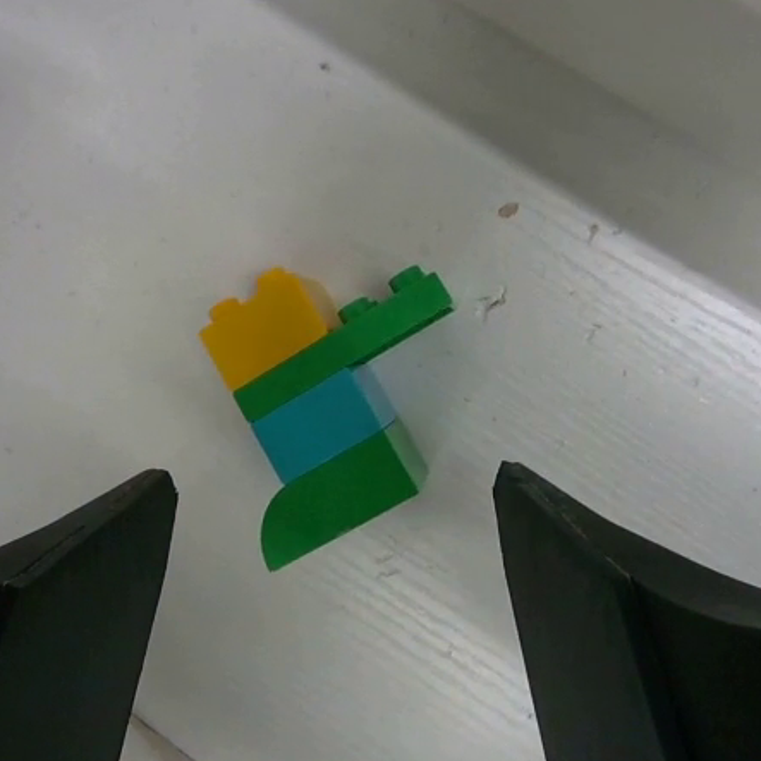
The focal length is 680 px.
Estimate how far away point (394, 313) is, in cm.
17.4
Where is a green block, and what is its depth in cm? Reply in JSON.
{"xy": [420, 301], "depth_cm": 17.3}
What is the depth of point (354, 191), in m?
0.204
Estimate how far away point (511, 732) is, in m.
0.209
